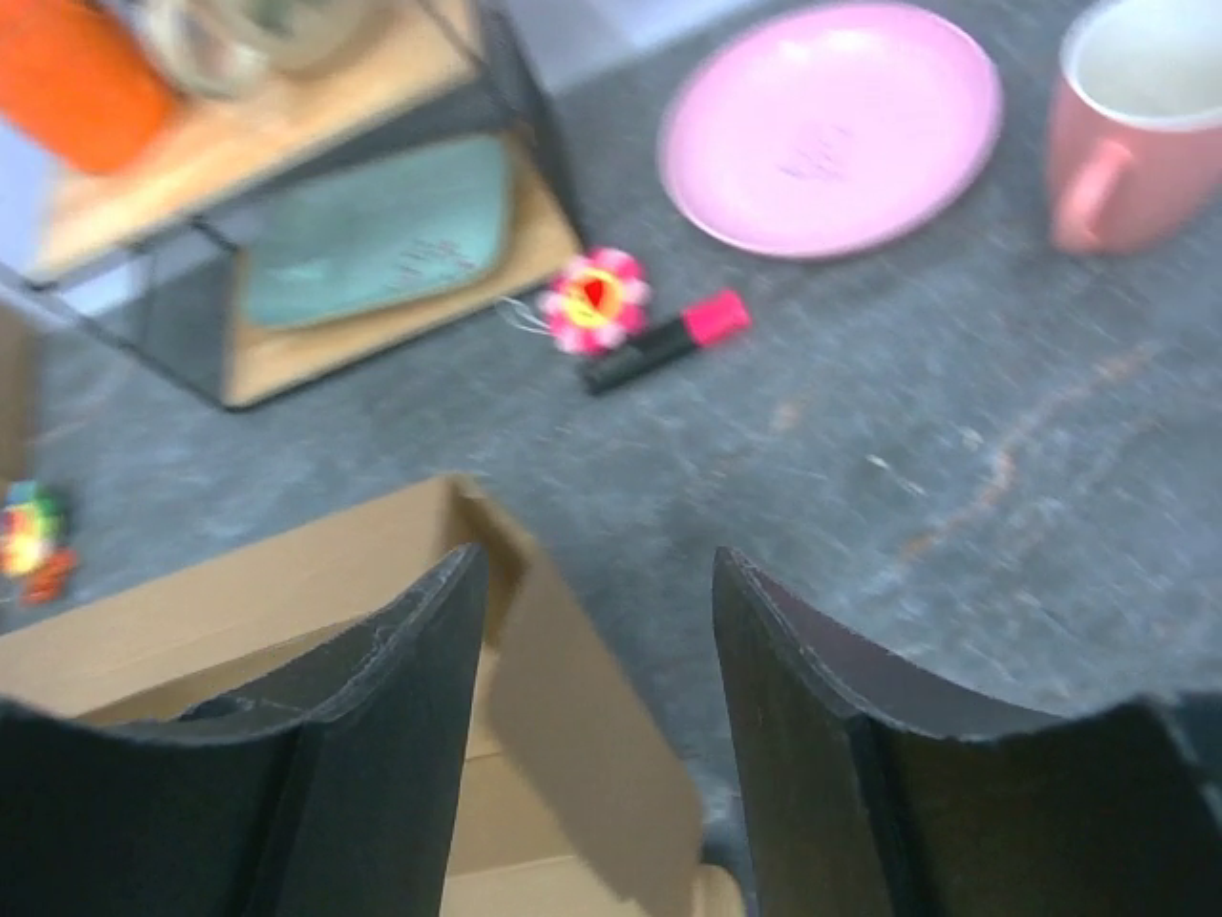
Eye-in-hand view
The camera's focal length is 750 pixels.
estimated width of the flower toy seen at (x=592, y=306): 2.7 inches
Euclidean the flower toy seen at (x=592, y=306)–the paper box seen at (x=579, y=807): 12.2 inches
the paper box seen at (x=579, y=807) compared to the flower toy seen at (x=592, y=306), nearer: The paper box
